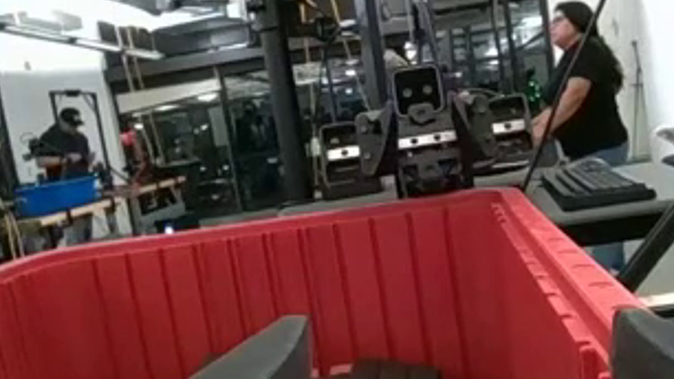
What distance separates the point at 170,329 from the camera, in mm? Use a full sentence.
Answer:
The camera is separated from the point at 170,329 by 651 mm.
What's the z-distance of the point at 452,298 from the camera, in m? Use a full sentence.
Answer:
Seen from the camera, the point at 452,298 lies at a depth of 0.615 m.
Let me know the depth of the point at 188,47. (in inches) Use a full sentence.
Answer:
The point at 188,47 sits 246.7 in from the camera.
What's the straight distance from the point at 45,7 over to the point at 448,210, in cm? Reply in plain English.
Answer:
Straight-line distance, the point at 45,7 to the point at 448,210: 588.7 cm.
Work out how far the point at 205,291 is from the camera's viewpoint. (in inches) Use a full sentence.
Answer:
From where the picture was taken, the point at 205,291 is about 25.4 in away.
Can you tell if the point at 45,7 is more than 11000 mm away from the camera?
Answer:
nope
